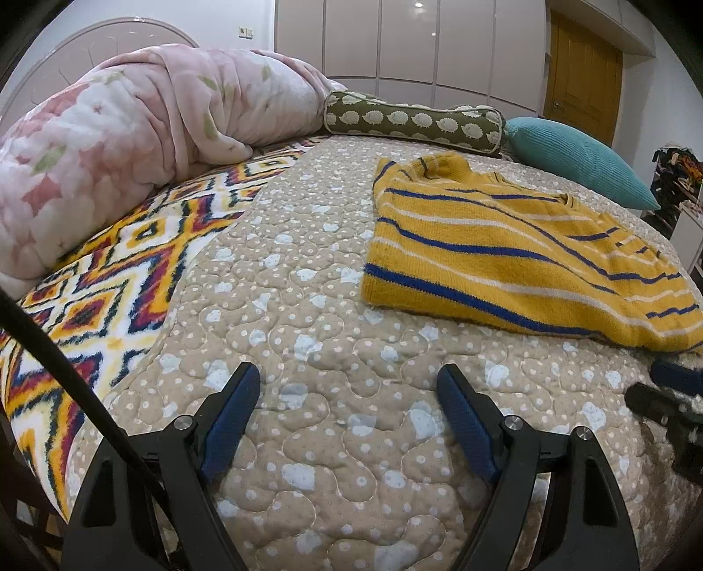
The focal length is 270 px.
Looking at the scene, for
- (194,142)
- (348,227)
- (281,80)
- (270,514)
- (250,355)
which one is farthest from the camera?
(281,80)

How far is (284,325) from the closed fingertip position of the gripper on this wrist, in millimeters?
37

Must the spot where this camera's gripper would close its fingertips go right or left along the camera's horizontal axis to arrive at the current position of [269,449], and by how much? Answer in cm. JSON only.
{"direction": "left", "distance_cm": 2.8}

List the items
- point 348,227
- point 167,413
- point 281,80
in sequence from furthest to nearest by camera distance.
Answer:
point 281,80 → point 348,227 → point 167,413

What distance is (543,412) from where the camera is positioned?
0.093 m

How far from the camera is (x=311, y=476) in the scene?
74 mm

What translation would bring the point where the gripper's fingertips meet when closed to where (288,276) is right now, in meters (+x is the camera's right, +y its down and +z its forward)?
(-0.037, -0.046, 0.031)

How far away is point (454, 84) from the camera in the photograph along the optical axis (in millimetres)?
1405

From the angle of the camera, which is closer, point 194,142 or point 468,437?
point 468,437

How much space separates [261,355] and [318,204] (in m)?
0.167

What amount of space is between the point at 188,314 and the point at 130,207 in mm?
284

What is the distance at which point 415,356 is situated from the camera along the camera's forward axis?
0.120 m

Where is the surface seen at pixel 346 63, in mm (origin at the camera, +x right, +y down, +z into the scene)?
(-27, -1739, 1472)

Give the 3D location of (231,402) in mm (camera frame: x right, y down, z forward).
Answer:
(-39, 36, 79)

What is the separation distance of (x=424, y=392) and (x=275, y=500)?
0.237 feet

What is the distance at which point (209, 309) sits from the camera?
5.27 inches

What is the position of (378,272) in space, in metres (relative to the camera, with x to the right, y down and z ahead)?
(0.014, -0.011, 0.132)

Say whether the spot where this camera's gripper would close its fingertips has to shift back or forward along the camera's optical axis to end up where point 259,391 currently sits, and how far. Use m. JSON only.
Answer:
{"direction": "back", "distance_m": 0.031}

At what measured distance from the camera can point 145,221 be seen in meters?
0.227

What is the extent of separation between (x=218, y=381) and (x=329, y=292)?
7.8 centimetres

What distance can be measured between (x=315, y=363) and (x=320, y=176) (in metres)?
0.250

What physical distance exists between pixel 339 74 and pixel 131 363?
223.7 cm

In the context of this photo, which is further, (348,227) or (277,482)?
(348,227)

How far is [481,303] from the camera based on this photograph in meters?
0.127

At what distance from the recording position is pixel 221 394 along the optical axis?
0.081 m

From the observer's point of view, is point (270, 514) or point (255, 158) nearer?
point (270, 514)

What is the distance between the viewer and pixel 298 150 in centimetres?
45.3
